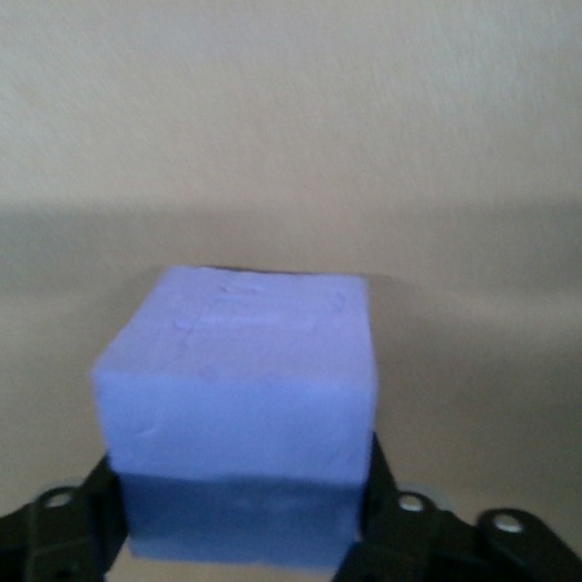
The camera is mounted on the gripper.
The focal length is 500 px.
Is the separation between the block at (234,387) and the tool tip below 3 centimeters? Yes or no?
No

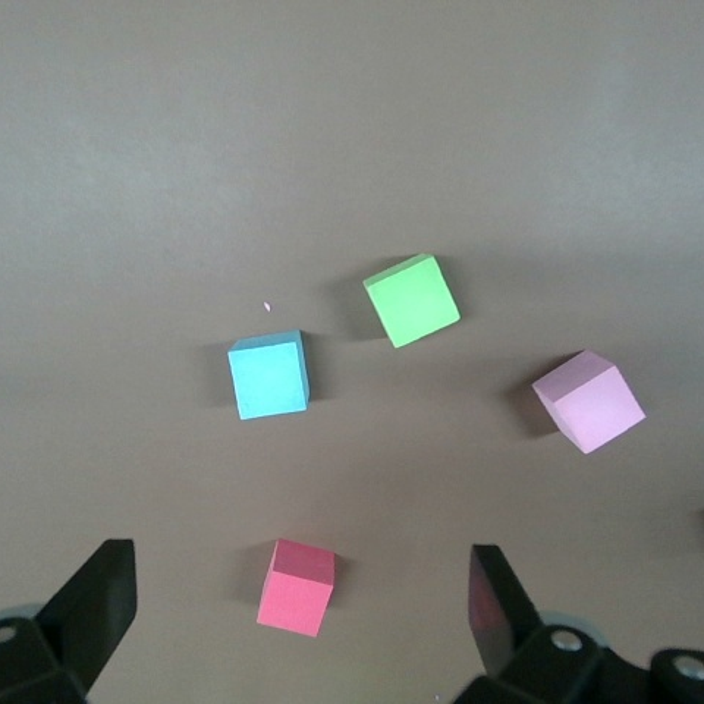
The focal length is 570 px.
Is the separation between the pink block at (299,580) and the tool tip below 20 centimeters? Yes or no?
No

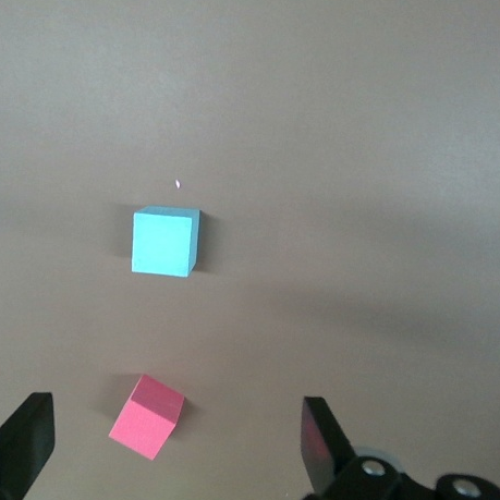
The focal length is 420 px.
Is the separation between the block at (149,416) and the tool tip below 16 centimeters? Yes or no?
No

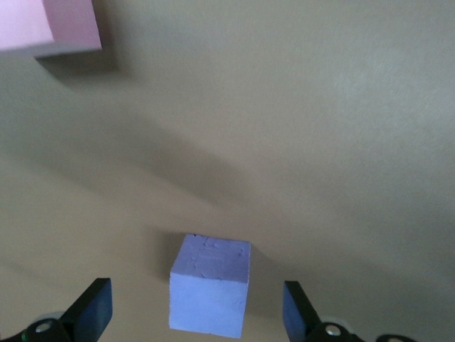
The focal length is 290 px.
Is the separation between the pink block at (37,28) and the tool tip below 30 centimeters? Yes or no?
Yes

